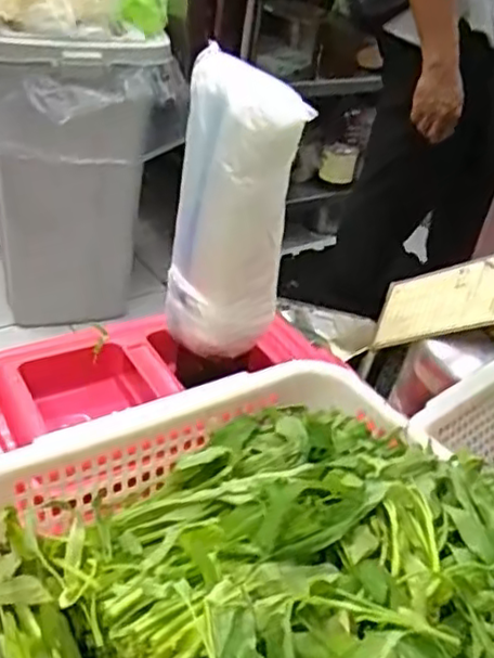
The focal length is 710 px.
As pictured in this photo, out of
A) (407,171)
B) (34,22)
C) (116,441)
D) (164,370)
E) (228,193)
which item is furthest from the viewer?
(407,171)

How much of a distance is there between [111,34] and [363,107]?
878 mm

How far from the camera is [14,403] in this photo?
637mm

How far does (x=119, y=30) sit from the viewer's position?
1.311m

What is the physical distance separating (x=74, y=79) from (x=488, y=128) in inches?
32.36

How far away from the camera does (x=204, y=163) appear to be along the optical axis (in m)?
0.572

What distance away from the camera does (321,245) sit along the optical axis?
2.195 meters

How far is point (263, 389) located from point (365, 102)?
61.42 inches

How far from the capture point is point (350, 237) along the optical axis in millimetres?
1666

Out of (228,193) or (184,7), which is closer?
(228,193)

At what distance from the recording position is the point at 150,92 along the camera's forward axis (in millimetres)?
1380

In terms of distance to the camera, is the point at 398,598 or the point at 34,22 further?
the point at 34,22

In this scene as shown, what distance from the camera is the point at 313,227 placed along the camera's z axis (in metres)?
2.150

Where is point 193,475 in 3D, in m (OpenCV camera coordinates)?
(-0.039, 0.105, 0.519)

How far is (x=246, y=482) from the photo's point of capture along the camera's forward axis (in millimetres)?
500

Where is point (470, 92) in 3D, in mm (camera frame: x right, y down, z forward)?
(426, -450, 1356)

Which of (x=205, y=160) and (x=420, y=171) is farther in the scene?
(x=420, y=171)

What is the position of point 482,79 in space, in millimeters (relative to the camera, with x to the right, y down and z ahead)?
(446, -472, 1346)

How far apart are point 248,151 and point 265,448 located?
0.726 feet

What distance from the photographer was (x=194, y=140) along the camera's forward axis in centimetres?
58.0

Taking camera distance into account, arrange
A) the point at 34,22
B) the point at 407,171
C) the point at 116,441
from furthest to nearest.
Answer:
1. the point at 407,171
2. the point at 34,22
3. the point at 116,441

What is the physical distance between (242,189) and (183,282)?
108 mm

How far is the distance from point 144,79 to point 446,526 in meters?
1.187
